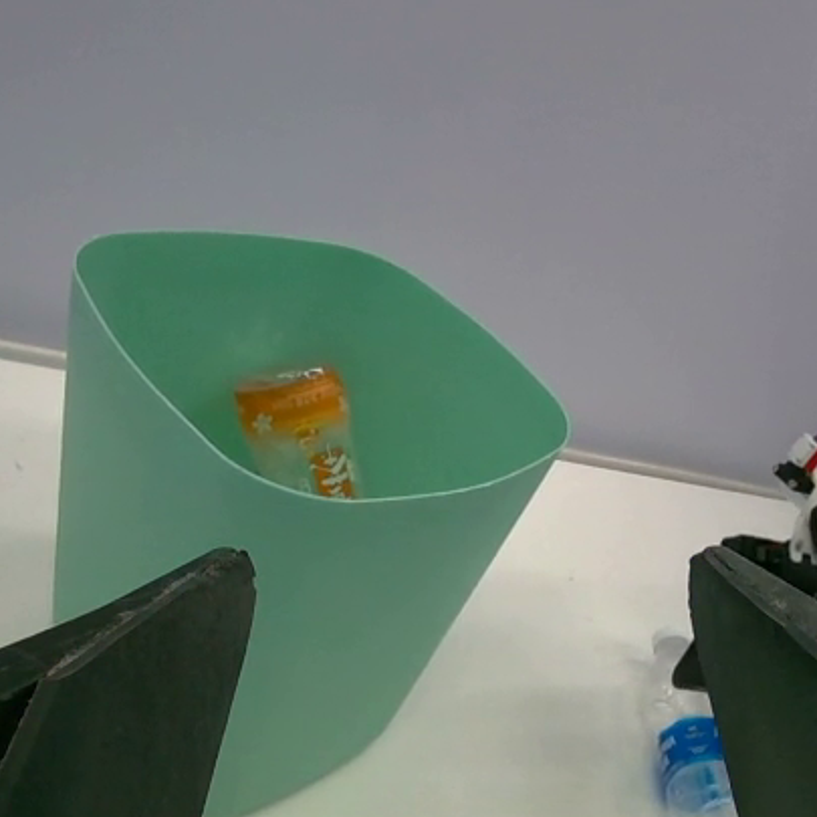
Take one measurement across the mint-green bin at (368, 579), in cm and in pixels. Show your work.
True size ≈ 21.8 cm
Opposite edges: (68, 395), (443, 632)
Size in pixels = √((443 − 68)² + (632 − 395)²) = 444 px
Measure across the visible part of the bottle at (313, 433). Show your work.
True size ≈ 5.7 cm
Opposite edges: (249, 441), (349, 429)
Size in pixels = √((349 − 249)² + (441 − 429)²) = 101 px
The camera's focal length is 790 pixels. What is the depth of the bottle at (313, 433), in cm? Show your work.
Distance from the camera = focal length × true size ÷ size in pixels = 790 × 5.7 ÷ 101 = 44.6 cm
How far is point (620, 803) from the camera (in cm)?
55.6
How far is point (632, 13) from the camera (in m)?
0.651
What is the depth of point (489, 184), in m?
0.712
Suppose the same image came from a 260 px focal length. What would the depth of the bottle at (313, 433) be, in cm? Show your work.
Distance from the camera = focal length × true size ÷ size in pixels = 260 × 5.7 ÷ 101 = 14.7 cm
